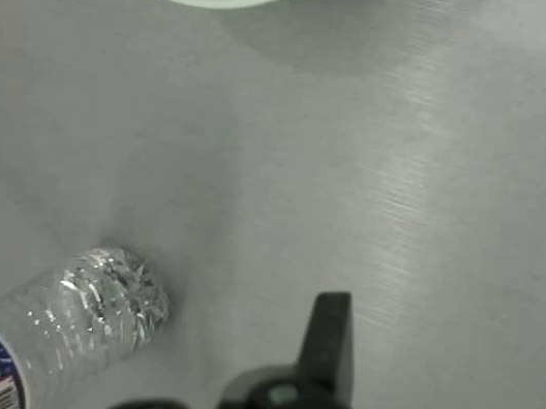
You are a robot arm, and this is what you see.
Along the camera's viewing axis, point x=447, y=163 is 333 millimeters out.
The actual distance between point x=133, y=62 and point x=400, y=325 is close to 196 millimeters.
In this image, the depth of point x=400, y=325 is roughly 377 millimeters.
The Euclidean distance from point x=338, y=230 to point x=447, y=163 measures 72 millimeters.
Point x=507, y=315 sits 341 millimeters from the camera.
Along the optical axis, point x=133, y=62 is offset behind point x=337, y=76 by 66 millimeters.
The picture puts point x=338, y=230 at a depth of 379 millimeters.
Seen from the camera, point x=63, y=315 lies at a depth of 416 millimeters.
